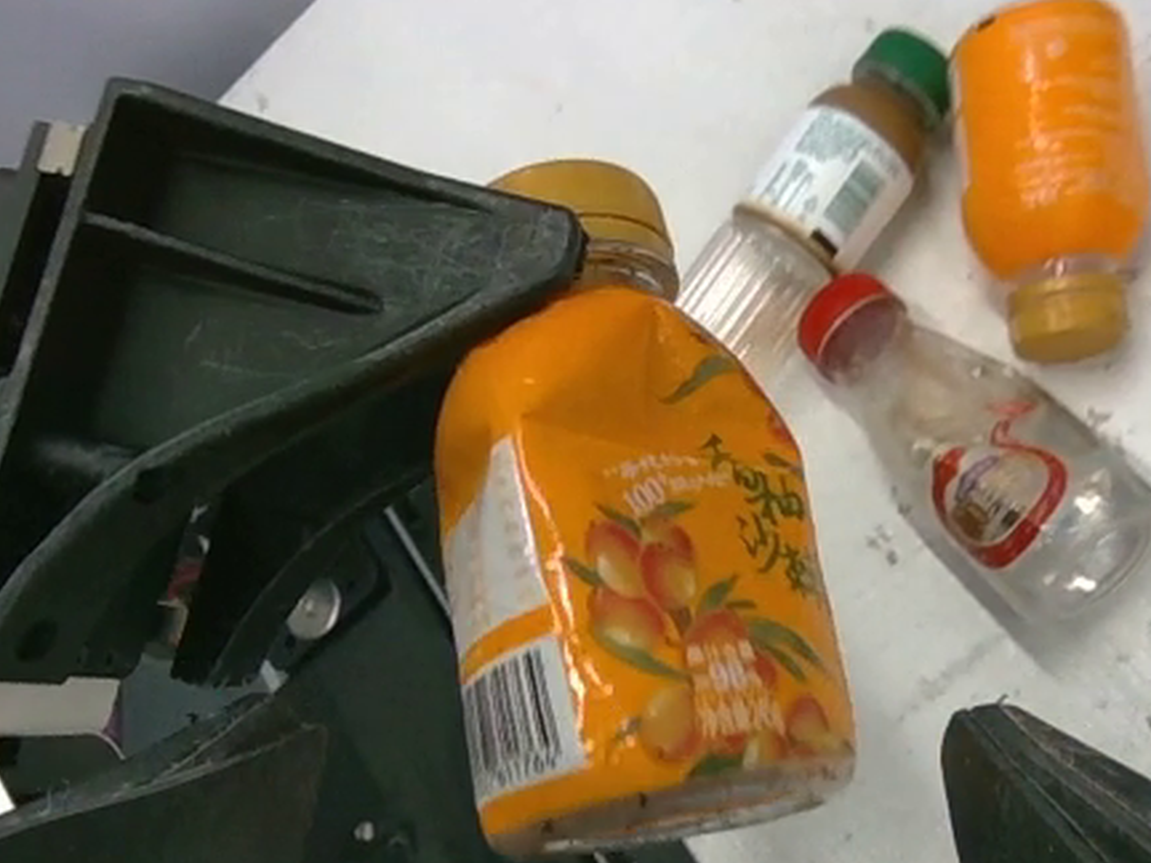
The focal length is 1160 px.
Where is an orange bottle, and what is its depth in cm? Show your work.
Position in the image: (1045, 86)
Edge pixels: (969, 183), (1147, 173)
Size in the image = √((1147 - 969)² + (183 - 173)²) = 178 px
Actual size ≈ 5.9 cm
Depth = focal length × actual size / size in the image = 1160 × 5.9 / 178 = 38.4 cm
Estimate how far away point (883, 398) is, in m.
0.401
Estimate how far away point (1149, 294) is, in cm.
41.5
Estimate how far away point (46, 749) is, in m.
0.235
